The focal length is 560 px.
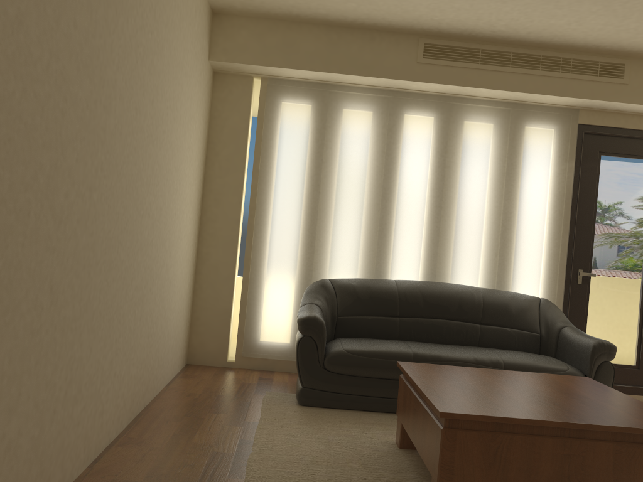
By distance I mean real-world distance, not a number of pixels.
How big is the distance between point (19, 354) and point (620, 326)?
499 cm

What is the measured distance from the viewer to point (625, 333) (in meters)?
5.12

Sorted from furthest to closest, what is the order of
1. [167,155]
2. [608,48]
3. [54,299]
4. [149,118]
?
[608,48] > [167,155] > [149,118] > [54,299]

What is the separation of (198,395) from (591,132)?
408 centimetres

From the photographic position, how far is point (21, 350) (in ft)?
6.14

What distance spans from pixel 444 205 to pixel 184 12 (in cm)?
268

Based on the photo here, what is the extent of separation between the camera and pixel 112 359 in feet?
9.35

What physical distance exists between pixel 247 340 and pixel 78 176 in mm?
2953

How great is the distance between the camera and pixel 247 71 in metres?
4.84

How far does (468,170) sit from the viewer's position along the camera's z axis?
501 centimetres

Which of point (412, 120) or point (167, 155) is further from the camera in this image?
point (412, 120)

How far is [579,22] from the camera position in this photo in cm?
420

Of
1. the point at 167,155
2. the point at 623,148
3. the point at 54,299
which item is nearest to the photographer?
the point at 54,299

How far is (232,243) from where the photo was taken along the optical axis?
4.94 m

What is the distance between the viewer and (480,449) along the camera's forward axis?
7.79 feet

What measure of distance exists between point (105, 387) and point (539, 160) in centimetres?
406

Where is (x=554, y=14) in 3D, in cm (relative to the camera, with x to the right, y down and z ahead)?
(172, -167, 412)

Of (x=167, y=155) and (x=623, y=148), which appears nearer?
(x=167, y=155)

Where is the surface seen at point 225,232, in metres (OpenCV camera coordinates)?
(-0.85, -0.08, 4.94)

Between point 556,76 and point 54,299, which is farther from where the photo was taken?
point 556,76

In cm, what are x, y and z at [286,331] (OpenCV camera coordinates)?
(-31, 80, 493)

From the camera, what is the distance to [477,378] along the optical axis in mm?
3107

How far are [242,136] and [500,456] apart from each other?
11.5 ft
